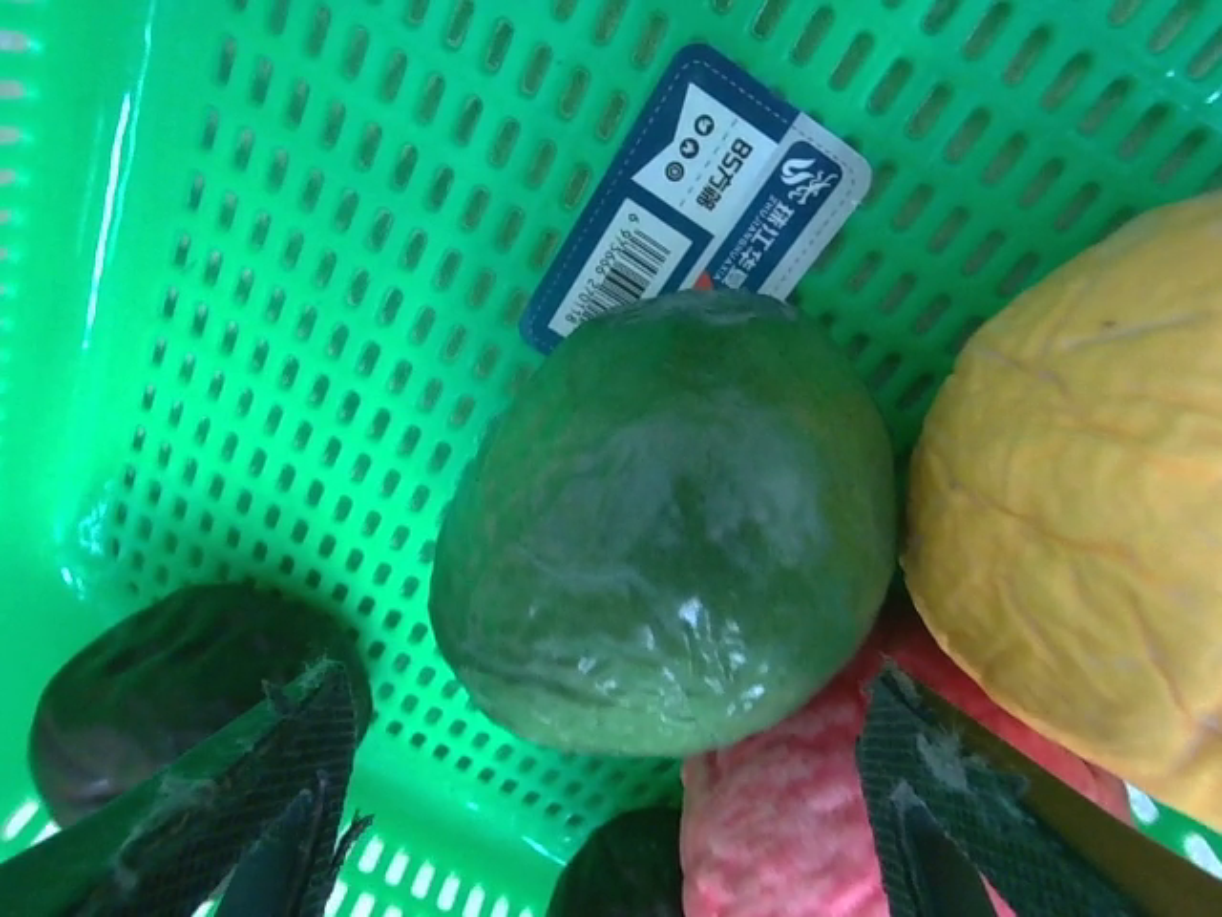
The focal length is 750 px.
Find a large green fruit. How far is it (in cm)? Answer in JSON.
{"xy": [663, 564], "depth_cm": 8.2}
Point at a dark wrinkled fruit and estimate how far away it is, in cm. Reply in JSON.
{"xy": [184, 667], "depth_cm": 13.8}
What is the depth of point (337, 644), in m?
0.167
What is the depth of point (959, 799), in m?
0.069
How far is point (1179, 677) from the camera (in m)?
0.072
